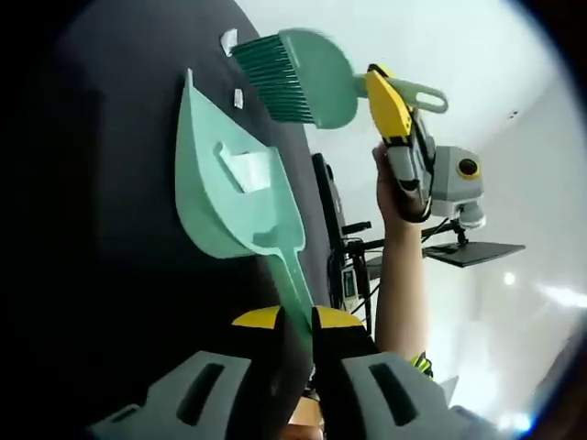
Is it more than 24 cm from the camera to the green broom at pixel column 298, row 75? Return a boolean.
false
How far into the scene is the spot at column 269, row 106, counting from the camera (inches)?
7.8 in
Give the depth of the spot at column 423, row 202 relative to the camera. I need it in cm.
17.3 cm
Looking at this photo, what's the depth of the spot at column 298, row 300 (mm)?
112 mm
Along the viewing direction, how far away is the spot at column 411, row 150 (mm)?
134 mm
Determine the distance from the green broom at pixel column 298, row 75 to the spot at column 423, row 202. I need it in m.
0.175 m
